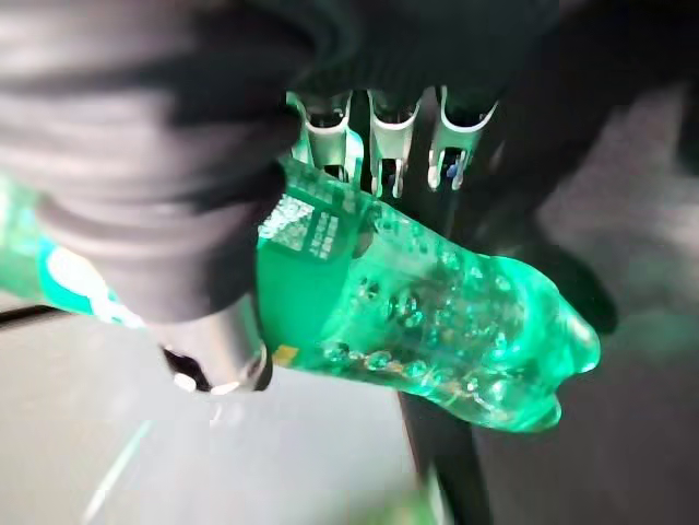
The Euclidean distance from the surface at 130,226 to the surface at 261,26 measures 3 cm.
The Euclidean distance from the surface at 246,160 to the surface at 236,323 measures 4 cm.
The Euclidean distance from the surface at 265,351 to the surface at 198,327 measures 3 cm.
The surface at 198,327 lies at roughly 7 cm from the camera.
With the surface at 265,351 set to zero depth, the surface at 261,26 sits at -5 cm.
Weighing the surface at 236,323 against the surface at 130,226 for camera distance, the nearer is the surface at 130,226.
